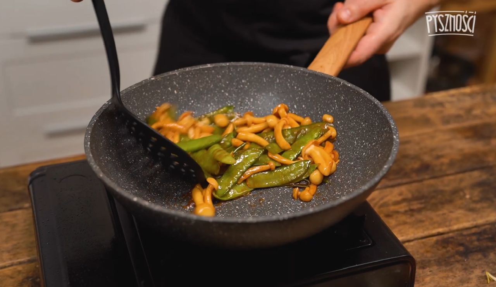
**need width of the snow pea pod near [279, 175]**
1.7 centimetres

**How far away from the viewer does the green pea pod near [293, 132] sit?
A. 71.3 centimetres
B. 49.7 centimetres
C. 34.6 centimetres**
A

**distance from camera to the pan rim near [242, 220]?
A. 36.5 centimetres
B. 52.7 centimetres
C. 76.2 centimetres**
B

